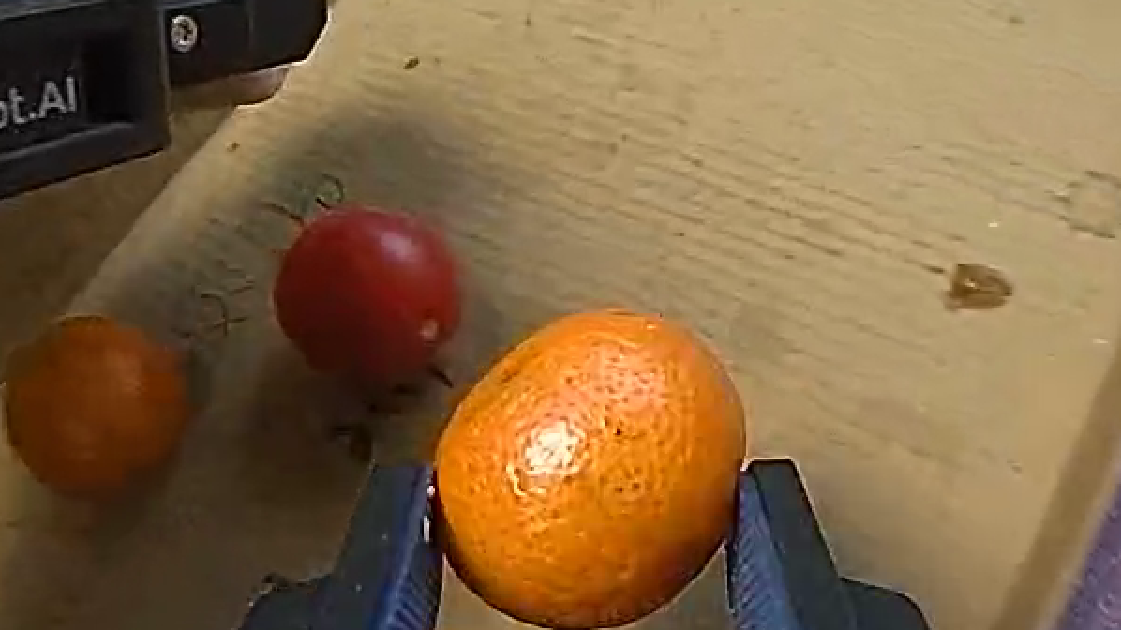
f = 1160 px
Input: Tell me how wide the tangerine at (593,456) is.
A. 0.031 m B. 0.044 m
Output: A. 0.031 m
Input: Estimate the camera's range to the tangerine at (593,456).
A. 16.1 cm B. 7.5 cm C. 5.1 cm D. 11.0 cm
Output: D. 11.0 cm
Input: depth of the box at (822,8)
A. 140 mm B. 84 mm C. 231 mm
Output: C. 231 mm
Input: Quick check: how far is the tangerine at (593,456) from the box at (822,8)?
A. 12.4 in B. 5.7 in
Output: B. 5.7 in
